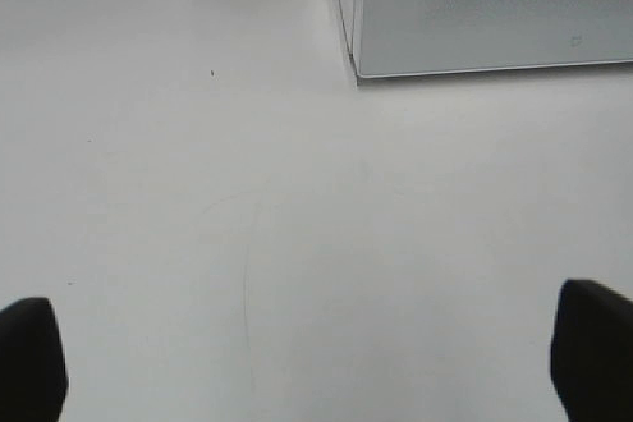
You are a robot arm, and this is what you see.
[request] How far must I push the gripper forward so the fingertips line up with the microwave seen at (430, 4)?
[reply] 40 centimetres
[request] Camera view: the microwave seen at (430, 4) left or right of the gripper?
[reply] right
